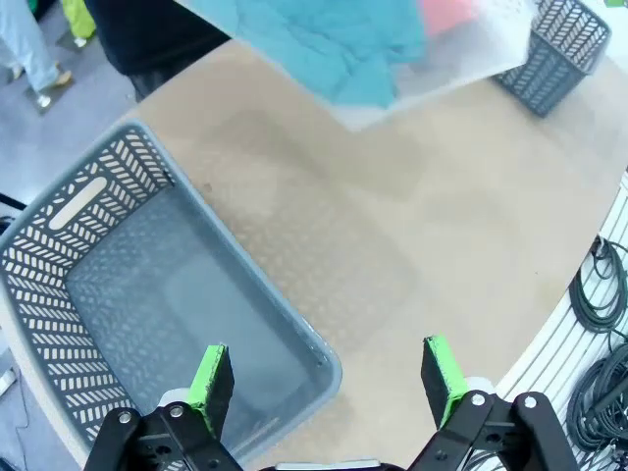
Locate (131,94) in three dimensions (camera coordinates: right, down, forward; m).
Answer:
(-0.877, -0.685, 1.490)

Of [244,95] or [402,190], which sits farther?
[244,95]

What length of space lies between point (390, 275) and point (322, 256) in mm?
78

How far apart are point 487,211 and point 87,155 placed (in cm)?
45.0

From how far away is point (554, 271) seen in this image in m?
0.386

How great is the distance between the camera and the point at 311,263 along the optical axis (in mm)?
390

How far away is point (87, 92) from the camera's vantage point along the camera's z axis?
1510mm

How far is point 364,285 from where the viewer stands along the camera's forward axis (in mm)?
383

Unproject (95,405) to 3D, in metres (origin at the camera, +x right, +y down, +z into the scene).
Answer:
(-0.208, 0.163, 0.270)

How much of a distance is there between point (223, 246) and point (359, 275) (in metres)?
0.154

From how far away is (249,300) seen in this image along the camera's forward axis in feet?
1.233

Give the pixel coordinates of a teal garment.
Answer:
[339, 41]

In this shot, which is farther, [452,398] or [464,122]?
[464,122]

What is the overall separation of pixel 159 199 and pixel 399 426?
0.379m

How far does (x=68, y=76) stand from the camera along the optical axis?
152.0 centimetres

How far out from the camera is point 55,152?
4.637ft

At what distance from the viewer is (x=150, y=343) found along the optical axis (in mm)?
359

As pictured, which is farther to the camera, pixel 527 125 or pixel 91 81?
pixel 91 81
